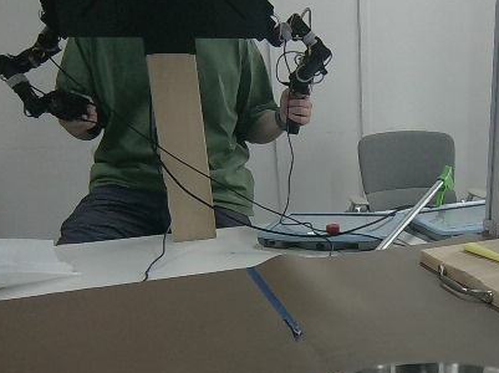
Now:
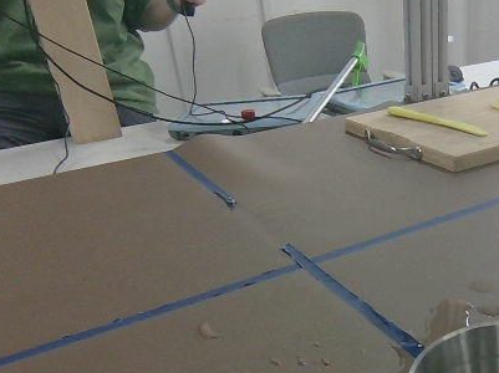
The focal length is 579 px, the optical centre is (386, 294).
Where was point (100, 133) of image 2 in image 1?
[196, 233]
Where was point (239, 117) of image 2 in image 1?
[324, 231]
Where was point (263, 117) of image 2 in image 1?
[346, 233]
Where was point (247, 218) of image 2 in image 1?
[309, 352]
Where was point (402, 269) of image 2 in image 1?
out of view
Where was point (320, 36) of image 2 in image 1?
[412, 153]
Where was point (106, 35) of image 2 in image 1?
[217, 145]
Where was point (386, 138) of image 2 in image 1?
[458, 277]
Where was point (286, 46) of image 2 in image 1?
[379, 160]
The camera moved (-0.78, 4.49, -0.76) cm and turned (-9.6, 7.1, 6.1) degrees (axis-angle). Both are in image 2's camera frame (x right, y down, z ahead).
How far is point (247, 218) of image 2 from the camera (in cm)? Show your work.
Match in image 1: (309, 352)
Lens distortion: small
Corrected for the turn = (309, 352) rotated by (9.6, -7.1, -6.1) degrees = (236, 267)
Shift in y = 267 - 218 = 49 px
Pixels from centre = 267 - 294 = -27 px
Depth = (focal length × move down - pixels from centre × move ahead) / shift = (579 × 4.49 - (-27) × (-0.76)) / 49 = (2599.71 - 20.52) / 49 = 2579.19 / 49 = 52.6 cm
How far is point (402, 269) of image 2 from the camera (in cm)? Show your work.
Match in image 1: out of view, so can't triangulate
Depth ≈ 41.6 cm
